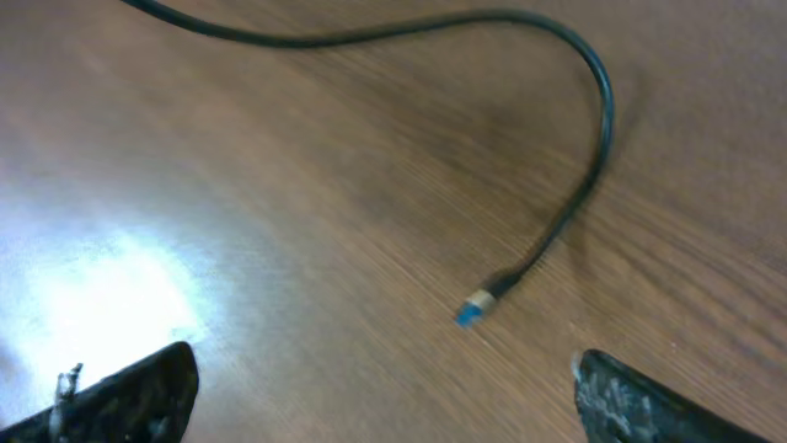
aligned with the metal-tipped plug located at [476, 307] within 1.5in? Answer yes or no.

No

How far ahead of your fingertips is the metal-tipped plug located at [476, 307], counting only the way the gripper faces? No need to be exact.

Around 9cm

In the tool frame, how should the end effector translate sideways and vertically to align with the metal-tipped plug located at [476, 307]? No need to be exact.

4cm to the right and 5cm down

